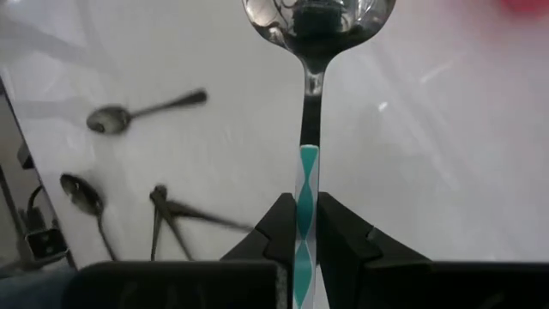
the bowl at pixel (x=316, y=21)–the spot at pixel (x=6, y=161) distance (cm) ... 59.3
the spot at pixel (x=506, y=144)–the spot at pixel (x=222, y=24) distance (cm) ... 30.1
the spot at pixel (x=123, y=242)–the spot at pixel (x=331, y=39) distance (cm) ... 38.1
